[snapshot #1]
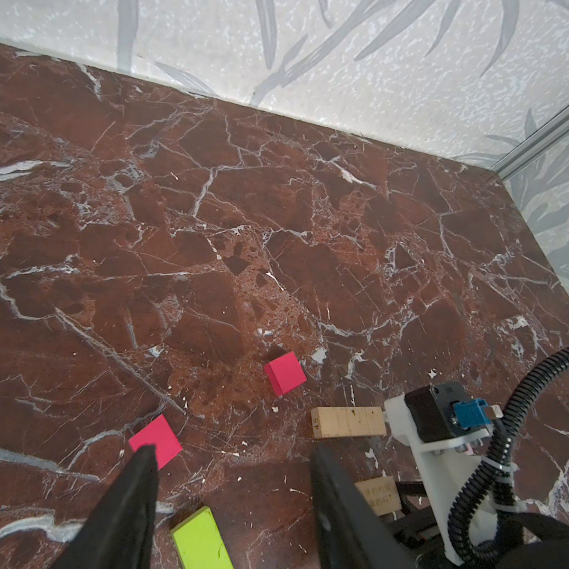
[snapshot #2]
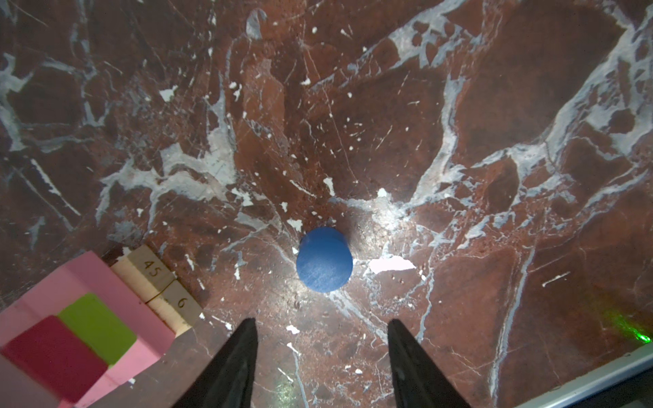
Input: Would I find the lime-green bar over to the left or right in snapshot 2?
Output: Left.
